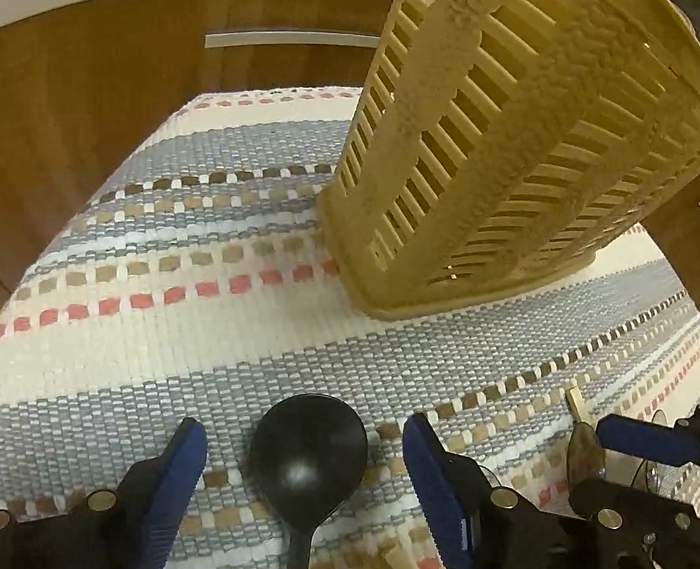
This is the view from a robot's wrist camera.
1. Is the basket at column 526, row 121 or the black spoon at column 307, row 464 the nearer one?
It looks like the basket is nearer.
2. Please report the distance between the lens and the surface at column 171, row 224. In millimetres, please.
About 144 millimetres from the camera.
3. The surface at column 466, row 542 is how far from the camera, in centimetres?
Roughly 6.3 centimetres.
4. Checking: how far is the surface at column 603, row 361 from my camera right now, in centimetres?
The camera is 18.5 centimetres from the surface at column 603, row 361.
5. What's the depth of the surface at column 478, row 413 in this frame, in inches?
Maybe 5.7 inches.
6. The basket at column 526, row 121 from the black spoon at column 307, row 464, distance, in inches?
~4.1 inches
